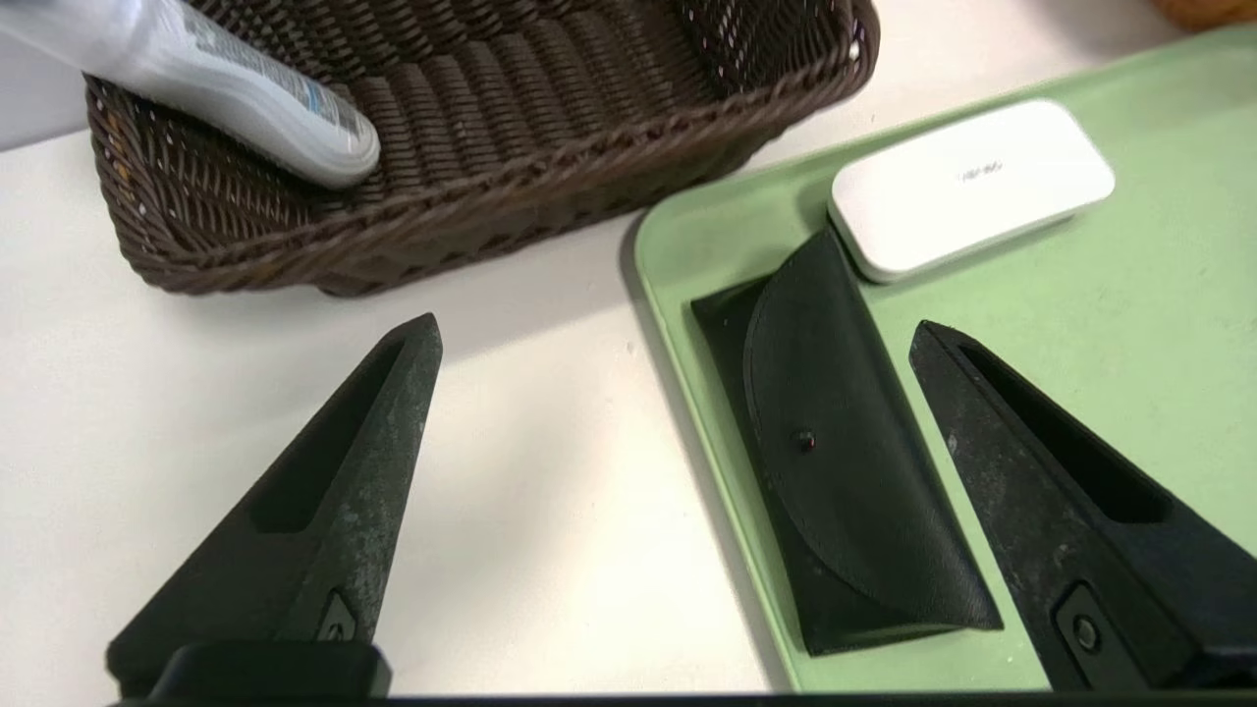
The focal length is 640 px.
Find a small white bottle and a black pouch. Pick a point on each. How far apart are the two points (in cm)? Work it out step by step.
Small white bottle: at (150, 45), depth ≈ 22.3 cm
Black pouch: at (888, 585), depth ≈ 23.5 cm
Gap in the image plane ≈ 33.1 cm
Depth gap = 23.5 − 22.3 = 1.2 cm
Distance = √(gap in the image plane² + depth gap²) = √(33.1² + 1.2²) = 33.1 cm
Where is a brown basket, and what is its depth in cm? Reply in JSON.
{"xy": [556, 109], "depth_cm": 34.3}
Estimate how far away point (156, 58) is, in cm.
22.6
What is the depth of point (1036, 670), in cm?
25.2
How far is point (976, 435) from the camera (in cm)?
10.1
